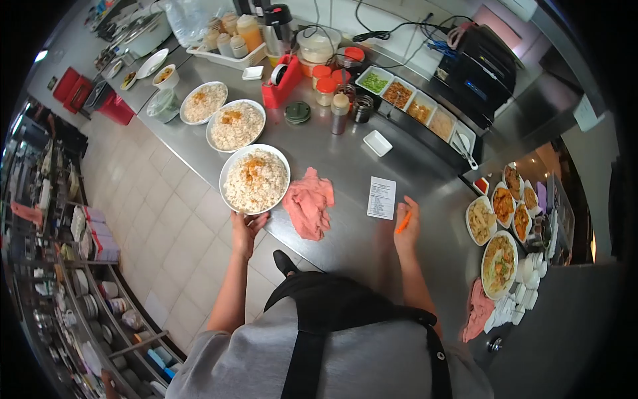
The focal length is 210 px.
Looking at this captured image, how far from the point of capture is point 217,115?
0.577 m

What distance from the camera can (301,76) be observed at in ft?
2.195

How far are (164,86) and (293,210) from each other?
2.827 feet

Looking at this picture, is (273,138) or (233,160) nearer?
(233,160)

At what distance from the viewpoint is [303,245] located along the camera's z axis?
0.553 meters

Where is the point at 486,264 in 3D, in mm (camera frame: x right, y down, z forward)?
(589, 192, 486)

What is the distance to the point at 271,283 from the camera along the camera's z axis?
4.150ft

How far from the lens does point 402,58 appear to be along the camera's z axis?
513 millimetres

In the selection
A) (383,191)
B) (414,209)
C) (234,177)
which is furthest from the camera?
(383,191)

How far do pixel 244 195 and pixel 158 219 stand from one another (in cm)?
140.4

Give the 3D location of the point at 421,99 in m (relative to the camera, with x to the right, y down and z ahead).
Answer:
(0.396, -0.391, 0.592)

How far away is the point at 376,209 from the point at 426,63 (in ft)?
1.725

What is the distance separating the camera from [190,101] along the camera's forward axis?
577 millimetres

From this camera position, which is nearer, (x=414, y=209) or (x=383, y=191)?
(x=414, y=209)

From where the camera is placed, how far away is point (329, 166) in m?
0.629

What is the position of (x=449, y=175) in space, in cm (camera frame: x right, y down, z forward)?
(47.8, -11.2, 59.3)

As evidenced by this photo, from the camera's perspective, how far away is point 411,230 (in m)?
0.441

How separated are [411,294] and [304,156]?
1.613 feet

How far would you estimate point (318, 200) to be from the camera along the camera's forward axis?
550 millimetres

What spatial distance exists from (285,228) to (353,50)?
2.027 ft

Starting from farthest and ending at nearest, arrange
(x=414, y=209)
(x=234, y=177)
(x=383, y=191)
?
(x=383, y=191), (x=234, y=177), (x=414, y=209)

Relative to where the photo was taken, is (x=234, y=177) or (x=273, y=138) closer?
(x=234, y=177)

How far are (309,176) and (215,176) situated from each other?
34.5 cm
